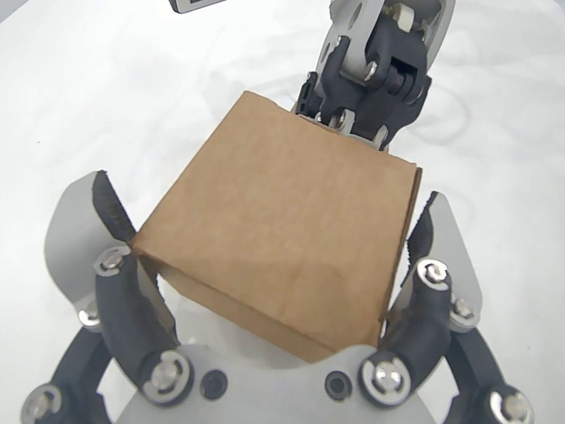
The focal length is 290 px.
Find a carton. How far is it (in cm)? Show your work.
Position in the image: (285, 232)
Endpoints: (177, 180), (394, 277)
Size in the image = √((394 - 177)² + (277 - 180)²) = 238 px
Real size ≈ 8.2 cm
Depth = focal length · real size / size in the image = 290 · 8.2 / 238 = 10.0 cm
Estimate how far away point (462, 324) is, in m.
0.08
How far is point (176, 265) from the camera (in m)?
0.09
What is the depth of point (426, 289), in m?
0.08
